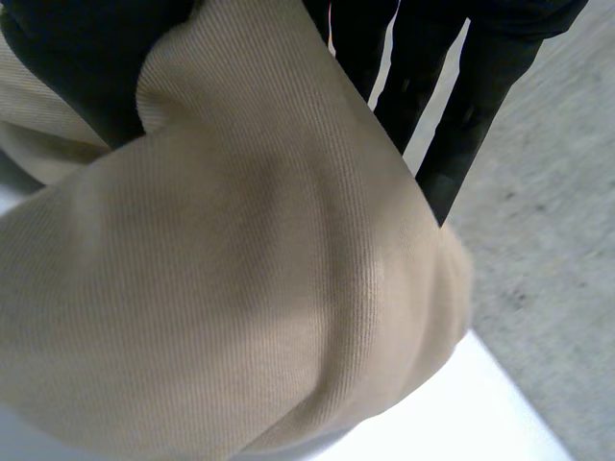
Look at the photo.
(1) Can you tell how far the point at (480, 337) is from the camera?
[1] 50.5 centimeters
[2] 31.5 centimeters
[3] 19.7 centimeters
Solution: [1] 50.5 centimeters
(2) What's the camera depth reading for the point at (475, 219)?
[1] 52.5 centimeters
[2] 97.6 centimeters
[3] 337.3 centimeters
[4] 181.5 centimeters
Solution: [1] 52.5 centimeters
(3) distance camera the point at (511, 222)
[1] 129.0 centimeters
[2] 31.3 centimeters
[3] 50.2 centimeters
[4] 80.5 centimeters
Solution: [3] 50.2 centimeters
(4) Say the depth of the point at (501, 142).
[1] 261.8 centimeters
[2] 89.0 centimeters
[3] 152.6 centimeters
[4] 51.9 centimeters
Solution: [4] 51.9 centimeters
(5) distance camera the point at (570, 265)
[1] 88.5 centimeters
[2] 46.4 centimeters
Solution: [2] 46.4 centimeters
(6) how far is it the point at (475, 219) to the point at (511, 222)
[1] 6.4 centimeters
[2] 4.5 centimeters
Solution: [2] 4.5 centimeters
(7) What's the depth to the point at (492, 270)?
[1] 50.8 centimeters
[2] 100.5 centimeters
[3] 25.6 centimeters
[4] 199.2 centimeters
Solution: [1] 50.8 centimeters
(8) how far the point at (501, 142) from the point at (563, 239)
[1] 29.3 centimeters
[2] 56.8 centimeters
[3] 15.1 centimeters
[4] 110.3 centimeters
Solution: [3] 15.1 centimeters
